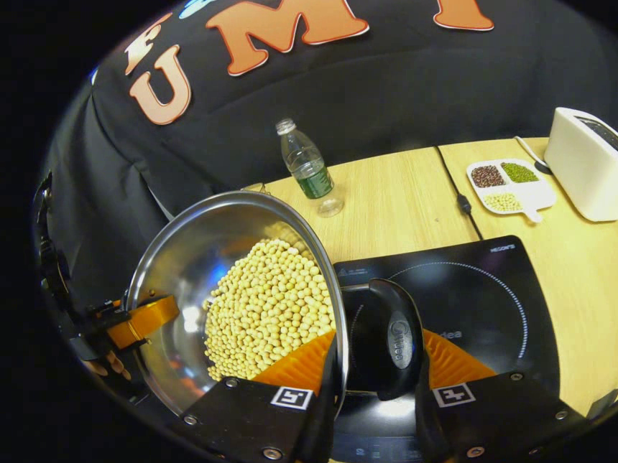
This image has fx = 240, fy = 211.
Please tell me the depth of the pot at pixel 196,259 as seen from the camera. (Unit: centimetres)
23.7 cm.
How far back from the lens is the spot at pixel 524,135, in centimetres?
33.7 cm.
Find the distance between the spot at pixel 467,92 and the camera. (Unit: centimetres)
32.2 cm.
